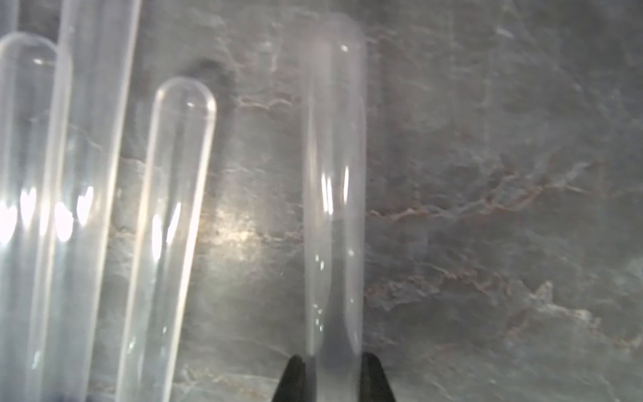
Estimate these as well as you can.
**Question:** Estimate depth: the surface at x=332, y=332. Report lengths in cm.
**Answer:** The surface at x=332, y=332 sits about 10.1 cm away.

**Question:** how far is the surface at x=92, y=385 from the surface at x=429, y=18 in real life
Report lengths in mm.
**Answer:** Around 141 mm.

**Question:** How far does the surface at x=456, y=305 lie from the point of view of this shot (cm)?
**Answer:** About 9.8 cm from the camera.

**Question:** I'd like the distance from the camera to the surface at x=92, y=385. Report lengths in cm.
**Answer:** Estimated at 11.3 cm.

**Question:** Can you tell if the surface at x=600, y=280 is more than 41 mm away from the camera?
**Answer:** yes

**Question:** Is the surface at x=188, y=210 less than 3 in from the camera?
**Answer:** no

